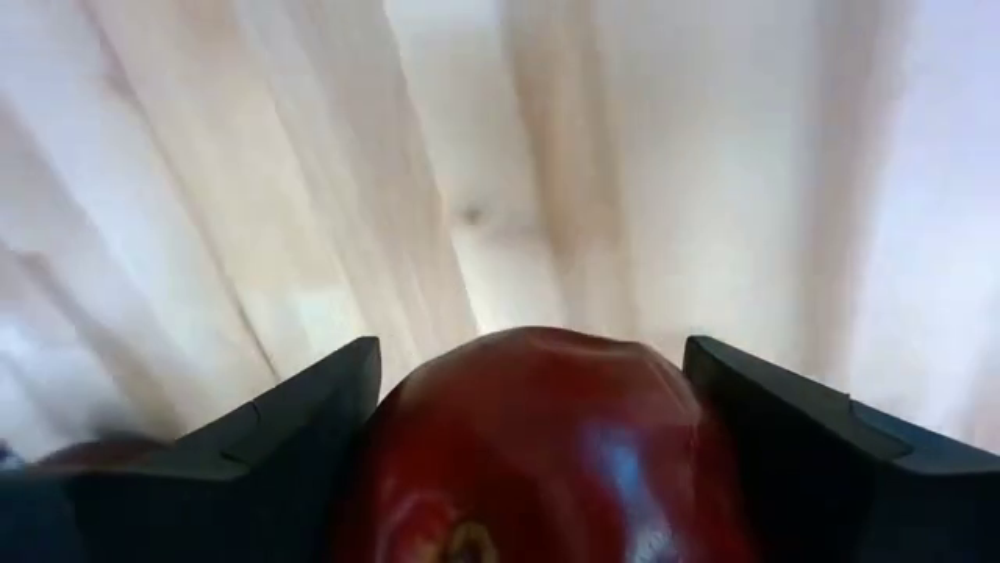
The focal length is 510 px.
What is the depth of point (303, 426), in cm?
7.1
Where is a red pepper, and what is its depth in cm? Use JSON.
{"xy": [547, 455], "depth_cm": 7.1}
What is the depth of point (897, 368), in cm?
19.0
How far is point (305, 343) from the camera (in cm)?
21.5
